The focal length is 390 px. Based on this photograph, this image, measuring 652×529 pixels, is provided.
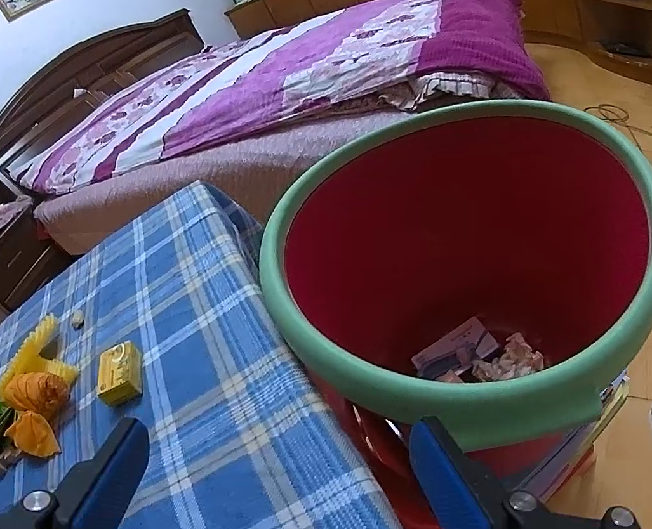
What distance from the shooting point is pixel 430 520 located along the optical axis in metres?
0.182

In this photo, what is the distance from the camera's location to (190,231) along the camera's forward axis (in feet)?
1.186

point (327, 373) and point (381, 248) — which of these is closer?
point (327, 373)

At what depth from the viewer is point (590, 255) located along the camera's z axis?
0.824 feet

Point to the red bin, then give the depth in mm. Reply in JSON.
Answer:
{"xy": [466, 271], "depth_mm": 382}

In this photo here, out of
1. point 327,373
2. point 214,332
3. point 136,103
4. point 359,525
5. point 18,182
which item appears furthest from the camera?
point 136,103

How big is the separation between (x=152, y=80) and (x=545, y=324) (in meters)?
2.370

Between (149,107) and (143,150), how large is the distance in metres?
0.855

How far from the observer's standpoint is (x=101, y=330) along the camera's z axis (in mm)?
293

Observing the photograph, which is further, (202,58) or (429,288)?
(202,58)

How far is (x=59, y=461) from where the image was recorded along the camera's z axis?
0.197m

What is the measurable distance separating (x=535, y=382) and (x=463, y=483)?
74mm

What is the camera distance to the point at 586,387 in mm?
128

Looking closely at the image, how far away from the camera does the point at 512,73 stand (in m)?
0.500

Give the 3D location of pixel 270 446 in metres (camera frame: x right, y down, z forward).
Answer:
(-0.025, 0.086, 0.168)

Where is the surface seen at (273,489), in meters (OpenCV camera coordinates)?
(-0.021, 0.099, 0.150)

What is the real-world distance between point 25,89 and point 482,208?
7.704 ft

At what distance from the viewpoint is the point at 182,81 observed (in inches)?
73.40
